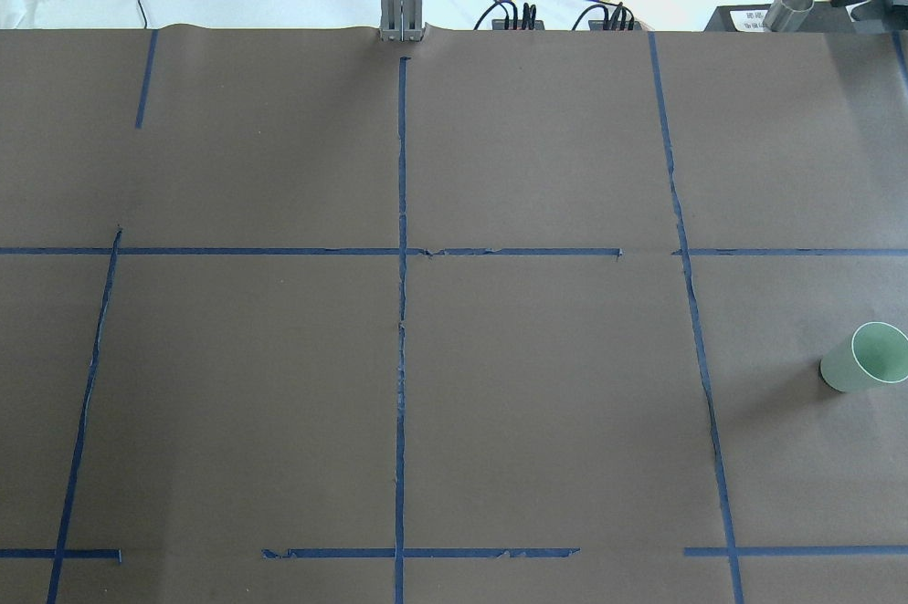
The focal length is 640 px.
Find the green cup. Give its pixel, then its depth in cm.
(878, 351), 80.6 cm
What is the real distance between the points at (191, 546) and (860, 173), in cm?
106.0
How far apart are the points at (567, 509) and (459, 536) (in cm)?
13.7
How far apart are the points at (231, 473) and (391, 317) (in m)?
0.28
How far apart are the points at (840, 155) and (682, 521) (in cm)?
62.1
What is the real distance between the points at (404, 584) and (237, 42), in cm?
85.6
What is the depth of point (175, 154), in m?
0.95
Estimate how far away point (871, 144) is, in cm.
97.2
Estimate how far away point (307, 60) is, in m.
1.02
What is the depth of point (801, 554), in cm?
76.1
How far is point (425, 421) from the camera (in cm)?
81.6
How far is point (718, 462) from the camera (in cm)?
79.5
